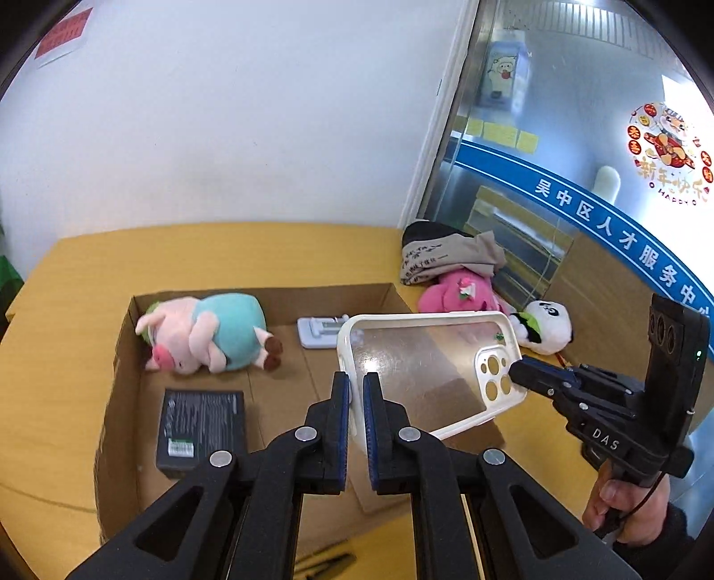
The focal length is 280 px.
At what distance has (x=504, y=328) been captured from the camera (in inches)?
8.04

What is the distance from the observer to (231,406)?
0.270 metres

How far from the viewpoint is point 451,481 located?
5.4 centimetres

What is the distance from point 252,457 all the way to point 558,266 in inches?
34.49

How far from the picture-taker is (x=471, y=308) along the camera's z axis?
52.7cm

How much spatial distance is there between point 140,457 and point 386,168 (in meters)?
1.035

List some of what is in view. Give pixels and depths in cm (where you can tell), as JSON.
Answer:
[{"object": "open cardboard box", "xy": [129, 356], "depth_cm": 26.9}, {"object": "white wall", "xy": [250, 112], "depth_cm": 60.2}, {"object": "clear phone case", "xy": [414, 369]}, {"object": "plush pig", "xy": [209, 334], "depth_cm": 29.8}, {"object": "frosted glass partition", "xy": [558, 134]}, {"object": "yellow table", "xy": [79, 321]}]

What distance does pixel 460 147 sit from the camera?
88.3 cm

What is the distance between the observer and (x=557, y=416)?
0.427 metres

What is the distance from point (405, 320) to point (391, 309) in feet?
1.097

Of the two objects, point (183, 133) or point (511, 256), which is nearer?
point (183, 133)

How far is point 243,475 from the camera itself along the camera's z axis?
0.060 meters

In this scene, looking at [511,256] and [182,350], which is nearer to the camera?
[182,350]

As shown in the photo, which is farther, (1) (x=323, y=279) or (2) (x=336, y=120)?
(2) (x=336, y=120)

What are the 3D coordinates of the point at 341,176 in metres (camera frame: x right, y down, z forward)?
(-0.040, -0.443, 0.856)

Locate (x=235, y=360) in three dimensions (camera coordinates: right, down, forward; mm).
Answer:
(-155, 72, 336)

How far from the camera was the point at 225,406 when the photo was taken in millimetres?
268

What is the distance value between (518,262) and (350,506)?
84.4cm
